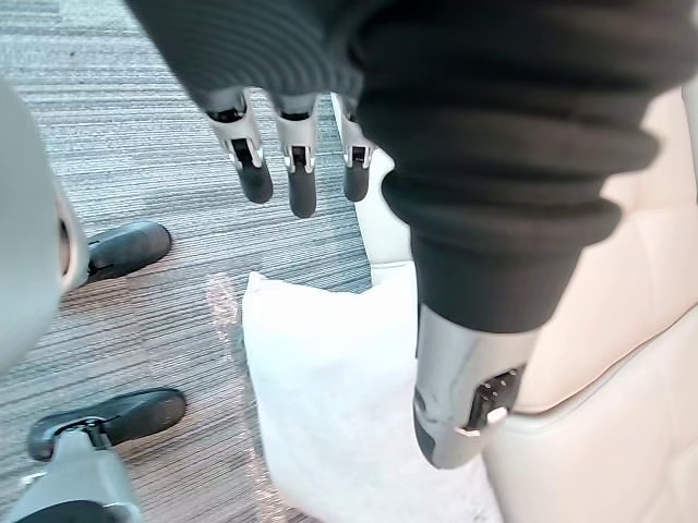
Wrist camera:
What is the depth value of pixel (27, 406) in centimeters? Tell me briefly.
Answer:
Measured from the camera, pixel (27, 406) is 46.5 cm away.
Please compute the straight-line distance between pixel (574, 486) and pixel (399, 422). Use centimeters. Tell me briefly.
Answer:
Pixel (574, 486) and pixel (399, 422) sit about 22.0 cm from each other.
What's the straight distance from pixel (312, 484) over to pixel (157, 135) in centimeters? Tell me briefly.
Answer:
The Euclidean distance from pixel (312, 484) to pixel (157, 135) measures 60.1 cm.
the depth at pixel (157, 135) in centimeters? Tell me briefly.
Answer:
The photo places pixel (157, 135) at a depth of 55.4 cm.
